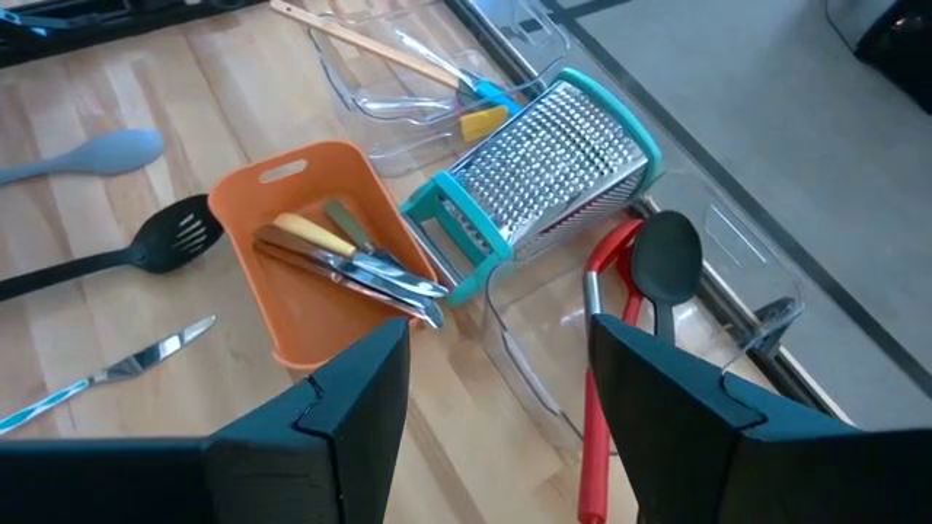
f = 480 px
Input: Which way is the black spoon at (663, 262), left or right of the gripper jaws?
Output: right
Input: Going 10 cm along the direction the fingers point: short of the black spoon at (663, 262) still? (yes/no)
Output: yes
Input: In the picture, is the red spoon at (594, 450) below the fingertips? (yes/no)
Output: yes
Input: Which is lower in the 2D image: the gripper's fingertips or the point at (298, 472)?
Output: the point at (298, 472)
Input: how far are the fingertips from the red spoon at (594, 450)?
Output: about 23.3 cm
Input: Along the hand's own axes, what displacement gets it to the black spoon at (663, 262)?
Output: right: 18.3 cm, down: 11.0 cm, forward: 33.3 cm
